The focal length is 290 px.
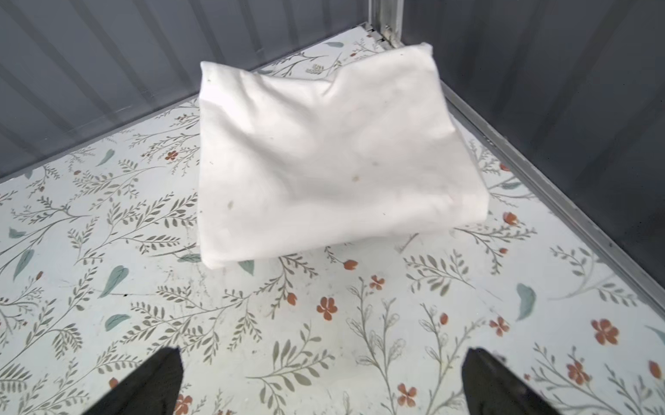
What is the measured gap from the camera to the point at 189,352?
236 millimetres

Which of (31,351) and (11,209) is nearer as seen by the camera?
(31,351)

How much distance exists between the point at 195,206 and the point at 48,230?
0.561ft

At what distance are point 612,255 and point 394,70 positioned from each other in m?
0.273

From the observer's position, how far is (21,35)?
0.968ft

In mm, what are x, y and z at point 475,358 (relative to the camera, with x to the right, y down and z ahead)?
(44, 44, 92)

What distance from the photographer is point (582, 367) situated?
20.5 cm

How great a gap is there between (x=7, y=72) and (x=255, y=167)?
318mm

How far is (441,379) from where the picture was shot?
0.210 metres

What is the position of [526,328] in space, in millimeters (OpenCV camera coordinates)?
(141, 82, 219)

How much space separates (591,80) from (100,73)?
522mm

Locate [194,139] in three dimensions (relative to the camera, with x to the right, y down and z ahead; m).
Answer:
(-0.173, -0.080, 0.354)

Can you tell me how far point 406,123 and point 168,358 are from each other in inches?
10.75

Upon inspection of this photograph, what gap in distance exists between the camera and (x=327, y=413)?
0.682 ft

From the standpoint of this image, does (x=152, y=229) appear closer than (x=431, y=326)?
No

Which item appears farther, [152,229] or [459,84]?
[459,84]

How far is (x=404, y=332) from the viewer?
0.227 meters

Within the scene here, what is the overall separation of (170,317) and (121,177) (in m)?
0.187

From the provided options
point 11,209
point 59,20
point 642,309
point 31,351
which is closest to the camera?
point 642,309

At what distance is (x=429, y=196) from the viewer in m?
0.241

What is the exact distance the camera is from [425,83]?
31.5 centimetres

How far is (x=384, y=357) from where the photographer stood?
22.1 centimetres

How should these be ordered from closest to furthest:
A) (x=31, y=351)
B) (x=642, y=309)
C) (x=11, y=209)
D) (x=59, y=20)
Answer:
(x=642, y=309)
(x=31, y=351)
(x=59, y=20)
(x=11, y=209)
